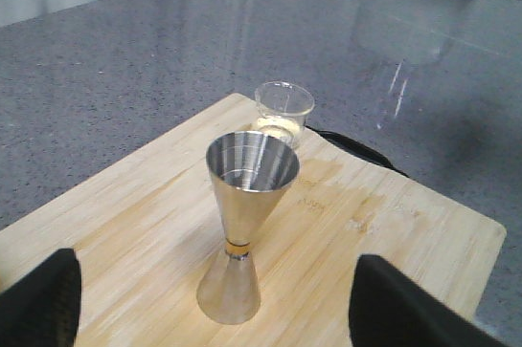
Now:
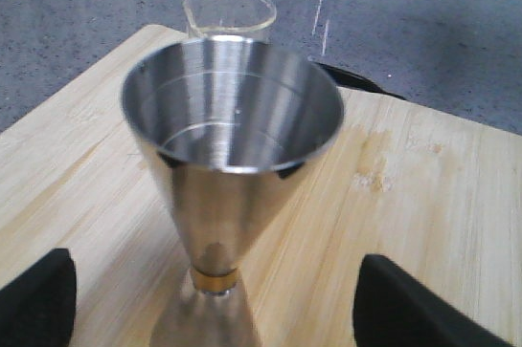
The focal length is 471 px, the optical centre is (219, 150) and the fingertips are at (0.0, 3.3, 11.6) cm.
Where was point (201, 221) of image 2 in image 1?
[232, 215]
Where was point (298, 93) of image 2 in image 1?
[283, 159]
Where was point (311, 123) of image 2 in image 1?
[287, 173]
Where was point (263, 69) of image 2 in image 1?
[270, 147]
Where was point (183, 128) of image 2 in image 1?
[231, 170]
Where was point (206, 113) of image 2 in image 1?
[242, 164]
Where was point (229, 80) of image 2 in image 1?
[254, 151]
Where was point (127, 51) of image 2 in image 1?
[216, 110]
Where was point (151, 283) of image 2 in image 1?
[204, 256]
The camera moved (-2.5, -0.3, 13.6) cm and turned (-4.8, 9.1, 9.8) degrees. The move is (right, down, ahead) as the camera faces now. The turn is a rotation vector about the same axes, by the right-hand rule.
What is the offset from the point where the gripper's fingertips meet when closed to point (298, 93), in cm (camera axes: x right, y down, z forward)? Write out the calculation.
Same point in image 1: (283, 159)
Lens distortion: small
With the camera's turn undone = (283, 159) rotated by (4.8, -9.1, -9.8) degrees = (205, 115)
Parallax in x = 205 − 298 = -93 px
Pixels from centre = 205 − 219 = -14 px
Depth = (focal length × move right − pixels from centre × move ahead) ÷ parallax = (471 × (-2.5) − (-14) × 13.6) ÷ (-93) = (-1177.5 − (-190.4)) ÷ (-93) = -987.1 ÷ (-93) = 10.6 cm
Right of the camera = (x − centre x) × depth ÷ focal length = (298 − 219) × 10.6 ÷ 471 = 1.8 cm
Down from the camera = (y − centre y) × depth ÷ focal length = (93 − 150) × 10.6 ÷ 471 = -1.3 cm
Offset = (right, down, depth) − fingertips = (1.8, -1.3, 10.6) − (0.0, 3.3, 11.6) = (1.8, -4.6, -1.0) cm
Between the fingers? no
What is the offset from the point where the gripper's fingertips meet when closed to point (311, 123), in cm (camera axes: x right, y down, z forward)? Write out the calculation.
Same point in image 1: (287, 173)
Lens distortion: small
With the camera's turn undone = (287, 173) rotated by (4.8, -9.1, -9.8) degrees = (212, 128)
Parallax in x = 212 − 311 = -99 px
Pixels from centre = 212 − 219 = -7 px
Depth = (focal length × move right − pixels from centre × move ahead) ÷ parallax = (471 × (-2.5) − (-7) × 13.6) ÷ (-99) = (-1177.5 − (-95.2)) ÷ (-99) = -1082.3 ÷ (-99) = 10.9 cm
Right of the camera = (x − centre x) × depth ÷ focal length = (311 − 219) × 10.9 ÷ 471 = 2.1 cm
Down from the camera = (y − centre y) × depth ÷ focal length = (123 − 150) × 10.9 ÷ 471 = -0.6 cm
Offset = (right, down, depth) − fingertips = (2.1, -0.6, 10.9) − (0.0, 3.3, 11.6) = (2.1, -3.9, -0.7) cm
Between the fingers? no
